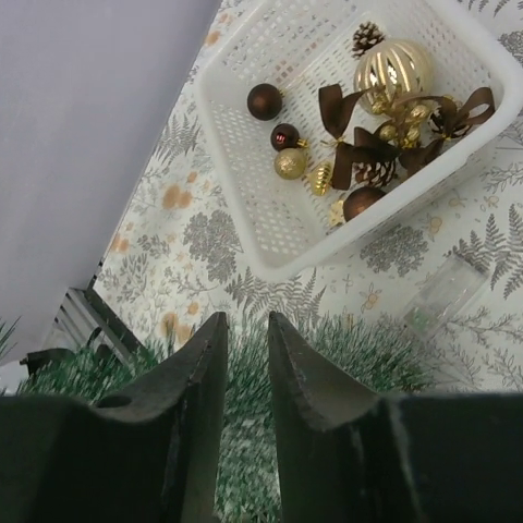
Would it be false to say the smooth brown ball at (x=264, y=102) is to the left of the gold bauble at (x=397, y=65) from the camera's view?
No
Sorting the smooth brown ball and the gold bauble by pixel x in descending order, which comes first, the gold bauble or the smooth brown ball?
The gold bauble
